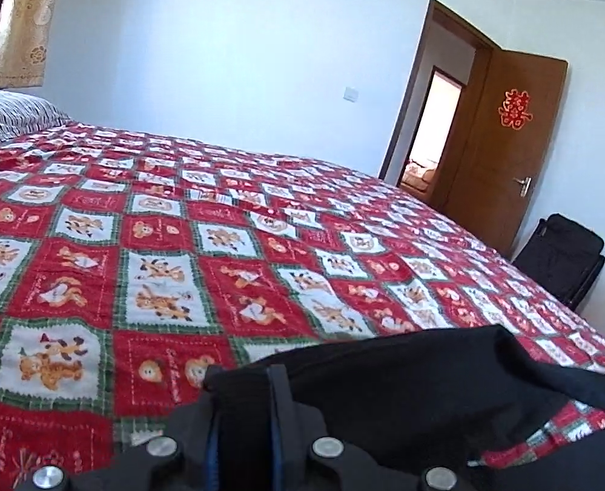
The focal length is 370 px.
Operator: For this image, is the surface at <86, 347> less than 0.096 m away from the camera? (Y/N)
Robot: N
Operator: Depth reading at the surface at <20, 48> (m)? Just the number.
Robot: 1.07
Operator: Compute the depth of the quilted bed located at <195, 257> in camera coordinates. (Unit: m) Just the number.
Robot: 0.43
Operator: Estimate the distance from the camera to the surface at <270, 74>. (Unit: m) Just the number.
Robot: 2.19
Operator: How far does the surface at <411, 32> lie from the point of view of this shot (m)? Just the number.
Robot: 2.38
